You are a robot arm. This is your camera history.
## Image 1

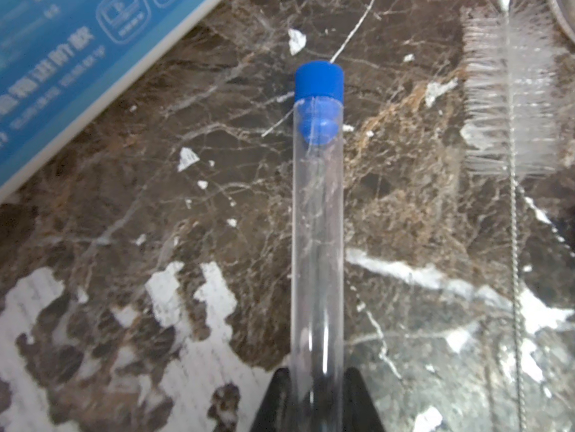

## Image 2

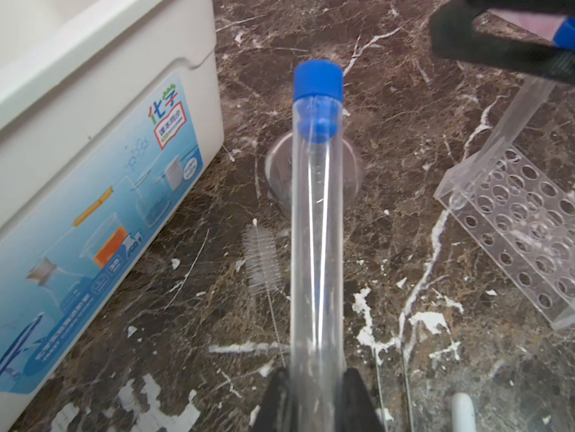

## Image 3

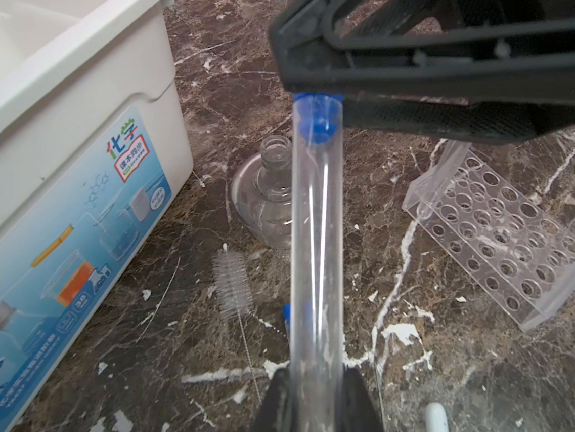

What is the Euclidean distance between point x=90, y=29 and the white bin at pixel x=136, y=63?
I'd say 1.8 inches.

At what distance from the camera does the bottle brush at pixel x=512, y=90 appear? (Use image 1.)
The depth is 4.3 inches.

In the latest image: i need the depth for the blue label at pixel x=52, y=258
8.2 inches or so.

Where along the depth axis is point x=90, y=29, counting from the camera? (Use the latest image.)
Estimated at 6.6 inches.

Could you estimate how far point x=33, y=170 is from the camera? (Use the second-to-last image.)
Its depth is about 6.2 inches.

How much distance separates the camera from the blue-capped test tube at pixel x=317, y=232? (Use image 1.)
Its depth is about 3.7 inches.

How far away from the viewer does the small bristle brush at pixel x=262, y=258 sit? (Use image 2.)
About 10.8 inches.

